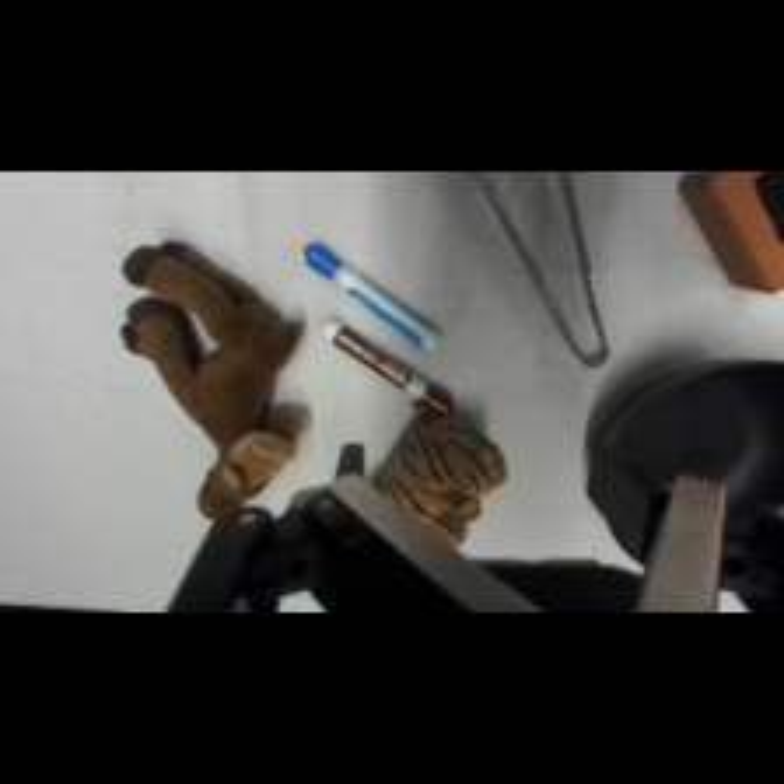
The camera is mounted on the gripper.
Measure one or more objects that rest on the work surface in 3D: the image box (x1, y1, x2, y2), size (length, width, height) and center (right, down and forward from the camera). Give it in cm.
brown plush toy: [378, 410, 508, 546]; [8.6, 8.5, 6.5]; [4.3, 6.6, 35.4] cm
brown plush toy: [122, 242, 308, 518]; [21.4, 13.7, 6.5]; [-13.6, -1.1, 34.5] cm

